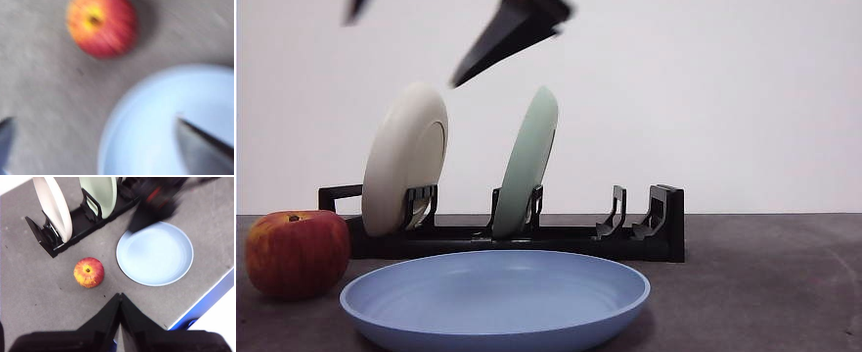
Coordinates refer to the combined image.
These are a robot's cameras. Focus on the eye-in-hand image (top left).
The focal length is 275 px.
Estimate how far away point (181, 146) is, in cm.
13.0
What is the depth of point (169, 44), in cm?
30.4
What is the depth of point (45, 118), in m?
0.342
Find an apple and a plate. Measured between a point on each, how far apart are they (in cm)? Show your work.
Apple: pixel (102, 20), depth ~ 28.2 cm
Plate: pixel (221, 105), depth ~ 27.1 cm
Difference in the image plane ~ 14.4 cm
Depth difference = 28.2 - 27.1 = 1.1 cm
Distance = sqrt(difference in the image plane**2 + depth difference**2) = sqrt(14.4**2 + 1.1**2) = 14.4 cm
